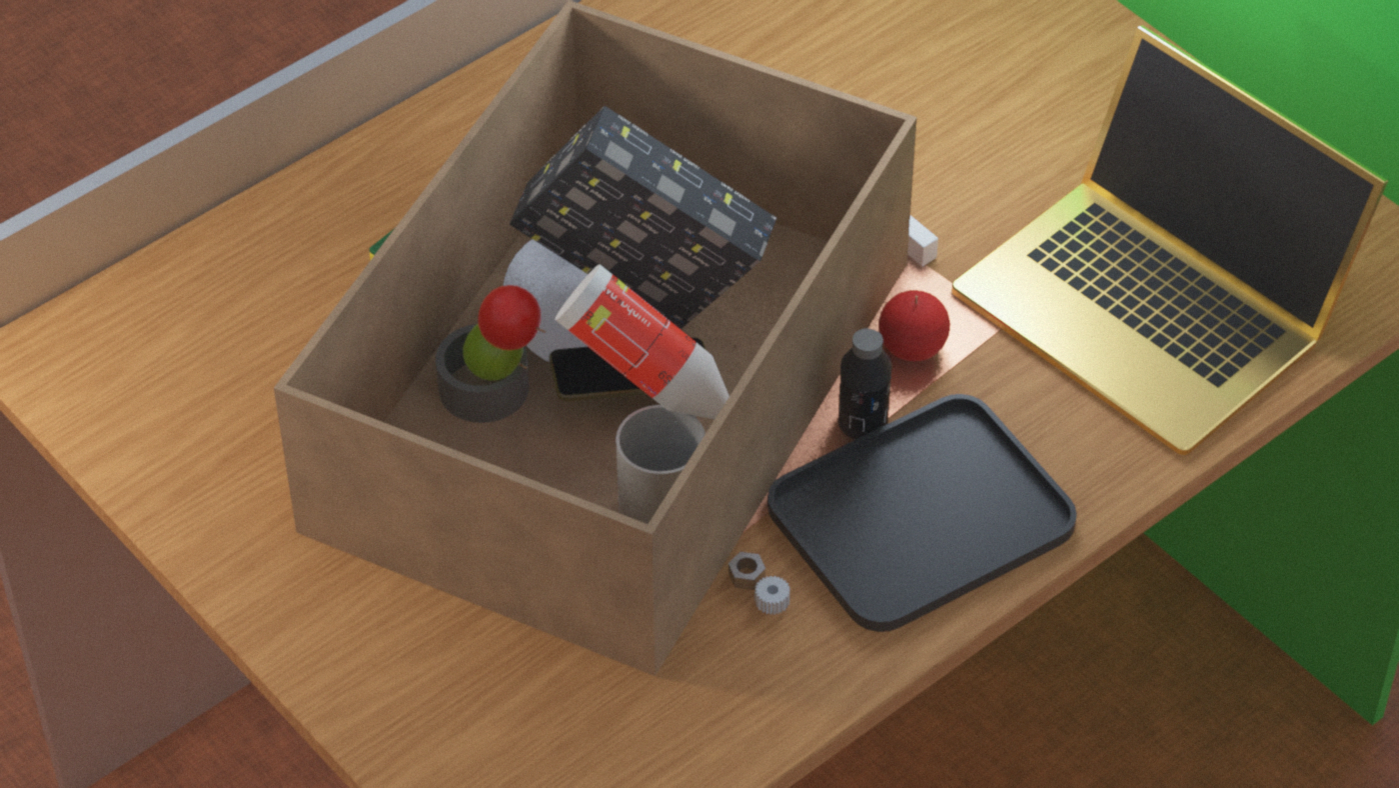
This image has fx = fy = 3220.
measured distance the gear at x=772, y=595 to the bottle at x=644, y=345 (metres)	0.3
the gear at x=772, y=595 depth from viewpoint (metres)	3.1
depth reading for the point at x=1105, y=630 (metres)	4.2
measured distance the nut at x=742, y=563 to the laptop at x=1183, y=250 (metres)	0.6
